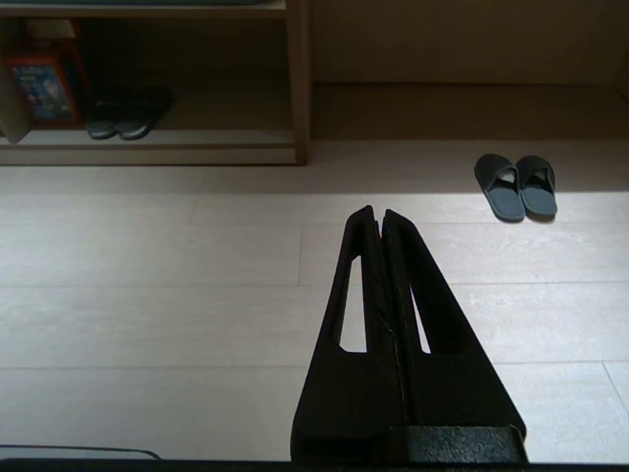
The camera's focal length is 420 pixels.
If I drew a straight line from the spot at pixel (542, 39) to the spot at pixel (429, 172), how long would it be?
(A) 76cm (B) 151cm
A
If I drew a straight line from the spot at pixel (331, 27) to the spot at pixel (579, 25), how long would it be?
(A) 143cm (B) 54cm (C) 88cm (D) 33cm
C
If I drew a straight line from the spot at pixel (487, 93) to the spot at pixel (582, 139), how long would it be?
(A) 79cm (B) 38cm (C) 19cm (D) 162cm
B
